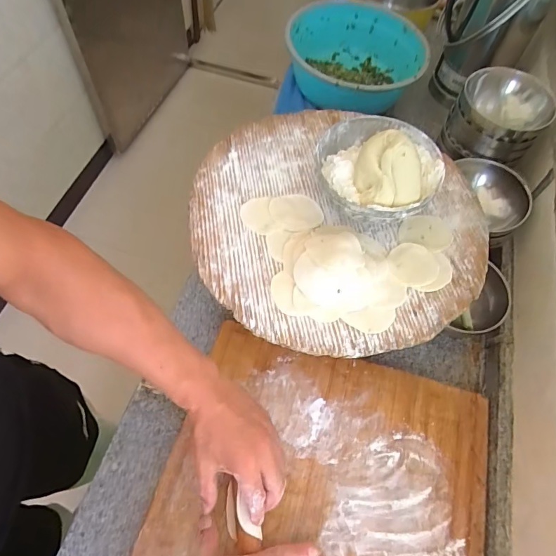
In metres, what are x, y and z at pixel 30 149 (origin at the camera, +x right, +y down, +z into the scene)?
(-0.875, -0.456, 1.410)

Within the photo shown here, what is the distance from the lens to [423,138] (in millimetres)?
545

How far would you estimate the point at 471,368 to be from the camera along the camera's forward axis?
59.5 centimetres

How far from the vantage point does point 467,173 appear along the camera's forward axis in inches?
24.83

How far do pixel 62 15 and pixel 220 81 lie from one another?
0.787 metres

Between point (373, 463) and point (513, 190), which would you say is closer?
point (373, 463)

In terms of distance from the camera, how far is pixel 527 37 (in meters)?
0.744

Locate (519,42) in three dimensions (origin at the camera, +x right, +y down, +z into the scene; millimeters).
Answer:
(456, -446, 744)

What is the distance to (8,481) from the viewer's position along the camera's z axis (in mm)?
477

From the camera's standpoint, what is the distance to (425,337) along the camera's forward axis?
0.487 meters

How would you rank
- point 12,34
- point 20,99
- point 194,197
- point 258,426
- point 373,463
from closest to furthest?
point 258,426 < point 373,463 < point 194,197 < point 12,34 < point 20,99

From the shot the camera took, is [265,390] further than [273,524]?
Yes

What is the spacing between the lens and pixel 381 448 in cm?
51.4

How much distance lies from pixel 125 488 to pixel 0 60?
132.8 cm

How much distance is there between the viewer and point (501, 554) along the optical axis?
0.451 metres

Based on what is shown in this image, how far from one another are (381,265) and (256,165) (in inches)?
9.68

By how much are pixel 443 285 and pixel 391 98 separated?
0.439 m

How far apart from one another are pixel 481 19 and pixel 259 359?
73.1 centimetres

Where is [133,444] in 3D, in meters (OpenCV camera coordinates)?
(-0.191, 0.220, 0.529)

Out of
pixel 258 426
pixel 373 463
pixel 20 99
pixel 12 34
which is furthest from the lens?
pixel 20 99

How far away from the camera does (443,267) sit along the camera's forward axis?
1.746 ft

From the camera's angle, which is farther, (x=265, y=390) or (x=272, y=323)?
(x=265, y=390)

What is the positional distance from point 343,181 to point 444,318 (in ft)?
0.716
